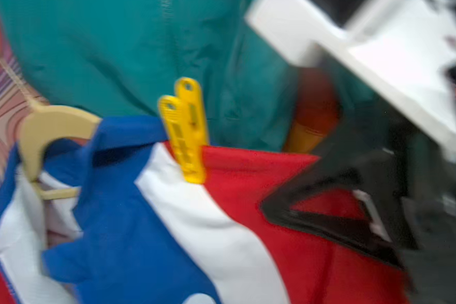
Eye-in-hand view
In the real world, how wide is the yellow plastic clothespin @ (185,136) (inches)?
0.9 inches
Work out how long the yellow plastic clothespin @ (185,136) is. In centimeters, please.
5.8 centimeters
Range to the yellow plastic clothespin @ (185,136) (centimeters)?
19.3 centimeters
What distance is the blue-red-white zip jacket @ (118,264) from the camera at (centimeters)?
22.0 centimeters
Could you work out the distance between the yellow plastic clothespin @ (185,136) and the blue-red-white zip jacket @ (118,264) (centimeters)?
9.3 centimeters
